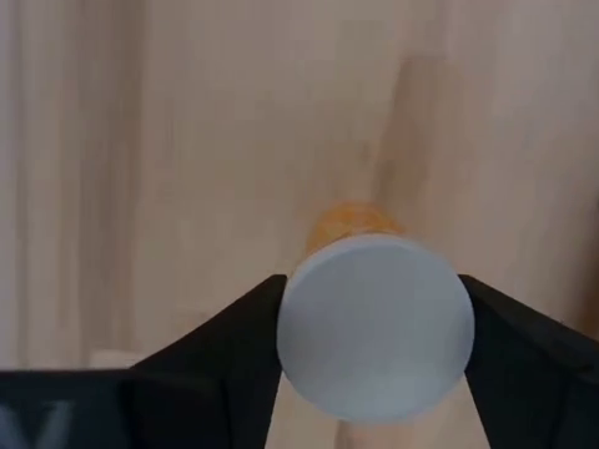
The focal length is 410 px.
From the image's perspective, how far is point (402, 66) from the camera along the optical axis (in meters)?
0.177

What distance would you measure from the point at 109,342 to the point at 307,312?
162 mm

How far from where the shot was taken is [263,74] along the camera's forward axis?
0.585 feet

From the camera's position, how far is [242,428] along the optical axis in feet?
0.229

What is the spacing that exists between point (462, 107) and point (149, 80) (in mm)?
139

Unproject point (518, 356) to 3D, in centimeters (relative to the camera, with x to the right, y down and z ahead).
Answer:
(4.1, 2.4, 7.1)

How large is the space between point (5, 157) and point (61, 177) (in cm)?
2.4

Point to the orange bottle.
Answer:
[353, 231]

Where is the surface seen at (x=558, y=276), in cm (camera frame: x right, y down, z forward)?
(13.8, 2.8, 20.1)

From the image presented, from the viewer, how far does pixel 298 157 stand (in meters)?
0.187

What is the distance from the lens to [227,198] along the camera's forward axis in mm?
192

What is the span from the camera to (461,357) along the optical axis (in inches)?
3.42

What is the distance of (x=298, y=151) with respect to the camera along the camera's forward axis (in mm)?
186

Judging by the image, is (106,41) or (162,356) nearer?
(162,356)

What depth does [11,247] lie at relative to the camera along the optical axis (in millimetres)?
198

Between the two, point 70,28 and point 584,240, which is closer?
point 70,28

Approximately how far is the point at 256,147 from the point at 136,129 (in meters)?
0.052

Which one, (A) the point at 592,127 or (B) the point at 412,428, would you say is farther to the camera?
(B) the point at 412,428
